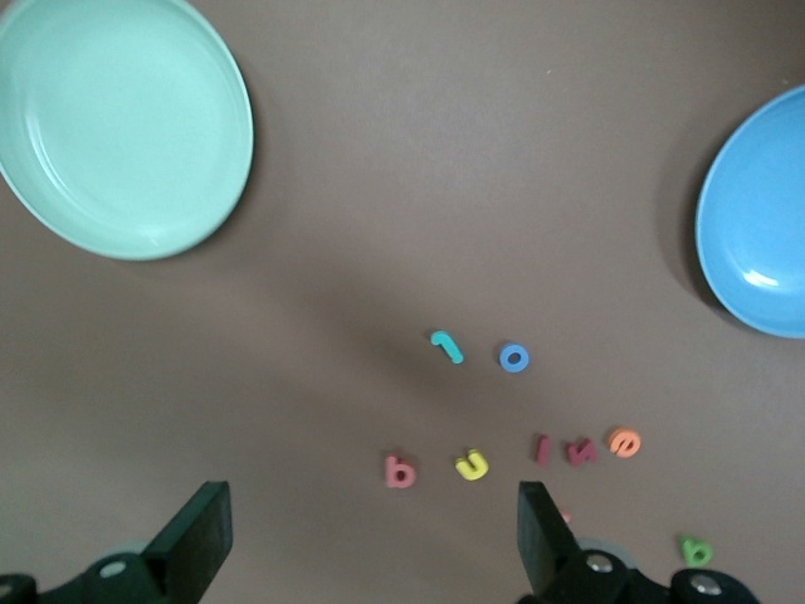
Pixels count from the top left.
**Question:** Robot, how far up or down in your own frame do you need to shift to line up with the green plate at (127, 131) in cm?
**Answer:** 18.0 cm up

**Question:** Which way is the green plate from the fingertips, left or right, and how far in cm?
**Answer:** 20.7 cm to the left

**Question:** find the forward offset of the green plate from the fingertips along the approach axis
(in cm)
**Answer:** ~22.8 cm

